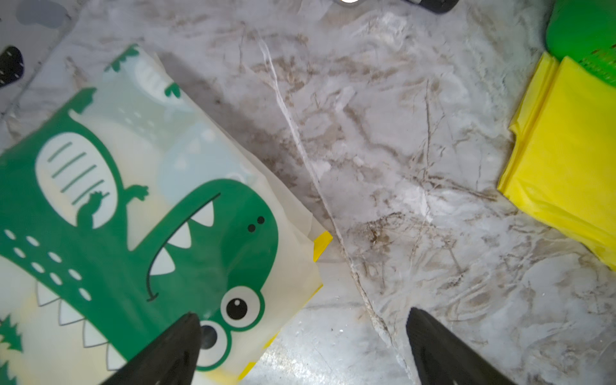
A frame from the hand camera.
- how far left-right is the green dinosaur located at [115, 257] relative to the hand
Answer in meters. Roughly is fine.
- 0.11 m left.
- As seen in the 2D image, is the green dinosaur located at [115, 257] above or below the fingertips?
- In the 2D image, the green dinosaur located at [115, 257] is above the fingertips.
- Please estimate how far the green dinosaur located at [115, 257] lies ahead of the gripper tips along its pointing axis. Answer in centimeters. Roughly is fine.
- Something like 4 cm.
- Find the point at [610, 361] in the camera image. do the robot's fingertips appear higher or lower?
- The robot's fingertips are higher in the camera image.
